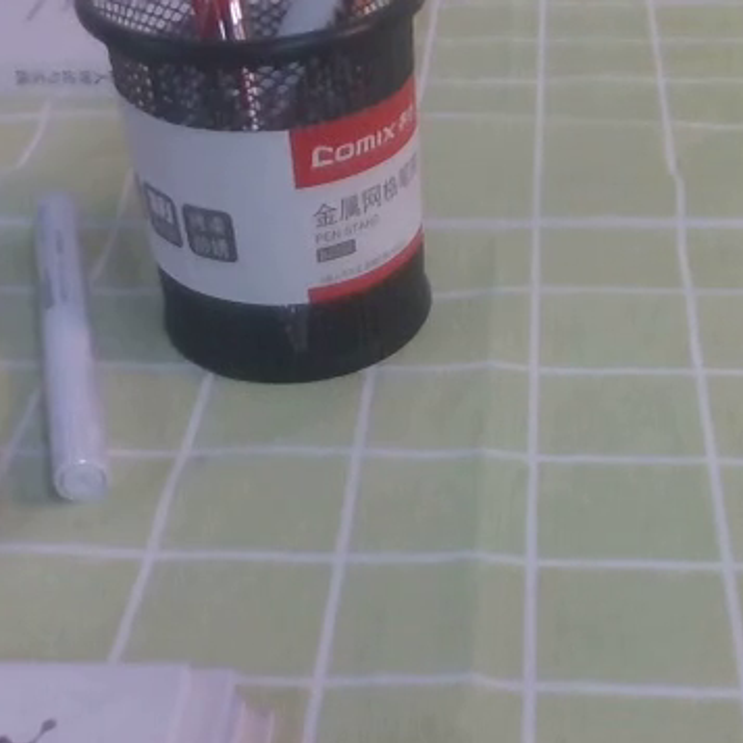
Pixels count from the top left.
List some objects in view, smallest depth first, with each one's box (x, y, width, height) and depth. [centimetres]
- black mesh pen holder: [75, 0, 356, 383], 32.2 cm
- marker pen: [35, 194, 73, 308], 34.0 cm

